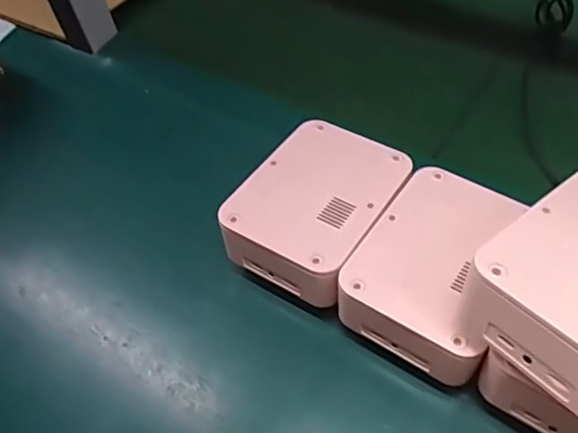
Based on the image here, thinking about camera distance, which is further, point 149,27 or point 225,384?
point 149,27

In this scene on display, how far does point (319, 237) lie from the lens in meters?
0.365

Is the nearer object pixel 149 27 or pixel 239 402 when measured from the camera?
pixel 239 402

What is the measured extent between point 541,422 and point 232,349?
0.663 feet

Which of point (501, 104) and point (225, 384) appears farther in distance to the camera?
point (501, 104)

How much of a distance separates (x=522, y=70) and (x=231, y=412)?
1.293 feet

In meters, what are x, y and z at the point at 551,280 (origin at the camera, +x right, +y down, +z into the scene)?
(0.129, 0.031, 0.266)

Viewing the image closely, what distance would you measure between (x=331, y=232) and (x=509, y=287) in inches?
5.18

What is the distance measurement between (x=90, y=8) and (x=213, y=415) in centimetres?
43.5

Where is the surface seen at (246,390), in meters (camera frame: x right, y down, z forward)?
(-0.028, 0.116, 0.373)

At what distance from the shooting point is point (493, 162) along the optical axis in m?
0.471

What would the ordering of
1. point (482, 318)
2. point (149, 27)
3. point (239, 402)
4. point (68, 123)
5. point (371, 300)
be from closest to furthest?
point (482, 318) → point (371, 300) → point (239, 402) → point (68, 123) → point (149, 27)

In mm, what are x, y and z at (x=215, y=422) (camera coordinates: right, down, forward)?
(-47, 134, 364)

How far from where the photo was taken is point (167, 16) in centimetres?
67.4

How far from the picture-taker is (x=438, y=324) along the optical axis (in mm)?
321

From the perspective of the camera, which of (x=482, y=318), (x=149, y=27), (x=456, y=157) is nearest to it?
(x=482, y=318)

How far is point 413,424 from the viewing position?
34.8 centimetres

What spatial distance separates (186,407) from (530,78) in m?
0.406

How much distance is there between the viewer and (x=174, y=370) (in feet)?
1.275

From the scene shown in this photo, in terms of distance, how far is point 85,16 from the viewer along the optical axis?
0.578 meters

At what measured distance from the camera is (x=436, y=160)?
0.480 metres

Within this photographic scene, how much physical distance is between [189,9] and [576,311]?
1.967ft

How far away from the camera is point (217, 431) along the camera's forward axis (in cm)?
36.0
